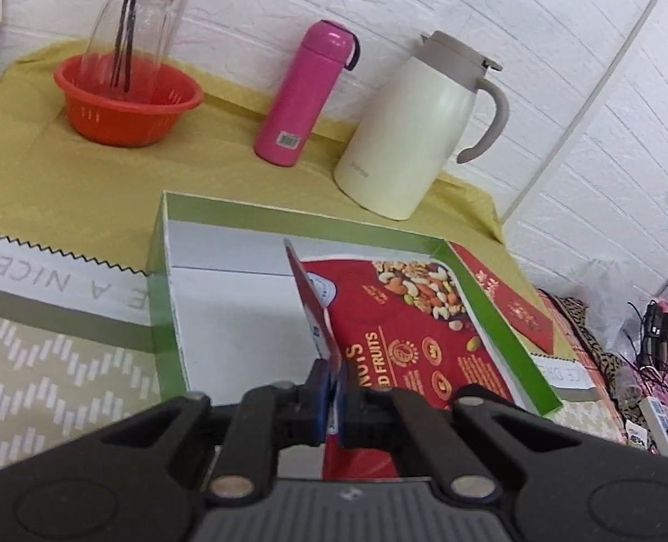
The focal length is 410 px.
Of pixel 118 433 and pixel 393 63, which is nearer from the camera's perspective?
pixel 118 433

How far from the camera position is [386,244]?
384 mm

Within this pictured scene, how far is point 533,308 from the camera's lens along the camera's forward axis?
1.852 feet

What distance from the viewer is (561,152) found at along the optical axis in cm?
67.0

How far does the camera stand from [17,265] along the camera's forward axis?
23.1cm

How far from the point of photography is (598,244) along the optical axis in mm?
870

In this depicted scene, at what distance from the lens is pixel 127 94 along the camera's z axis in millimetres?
392

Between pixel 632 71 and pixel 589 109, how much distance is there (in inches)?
5.42

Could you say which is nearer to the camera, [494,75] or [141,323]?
[141,323]

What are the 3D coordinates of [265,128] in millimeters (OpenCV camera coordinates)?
(-91, -187, 513)

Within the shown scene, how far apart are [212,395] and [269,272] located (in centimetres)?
13.4

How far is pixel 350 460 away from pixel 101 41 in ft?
1.48

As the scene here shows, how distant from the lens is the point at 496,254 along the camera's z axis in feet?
2.17

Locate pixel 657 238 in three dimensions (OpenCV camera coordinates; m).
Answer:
(0.919, -0.092, 0.900)

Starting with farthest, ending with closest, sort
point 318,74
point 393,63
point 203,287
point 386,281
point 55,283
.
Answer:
1. point 393,63
2. point 318,74
3. point 203,287
4. point 55,283
5. point 386,281

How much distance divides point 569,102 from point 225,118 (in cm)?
58.7

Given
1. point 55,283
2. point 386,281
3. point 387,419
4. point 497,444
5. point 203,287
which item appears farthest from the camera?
point 203,287

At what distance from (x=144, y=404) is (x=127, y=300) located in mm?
82

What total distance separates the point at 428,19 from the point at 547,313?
0.48 m

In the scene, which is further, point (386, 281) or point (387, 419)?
point (386, 281)

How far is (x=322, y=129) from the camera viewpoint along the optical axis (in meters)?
0.58

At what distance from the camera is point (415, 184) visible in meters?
0.54

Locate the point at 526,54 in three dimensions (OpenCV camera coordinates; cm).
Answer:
(30.7, -35.1, 54.2)
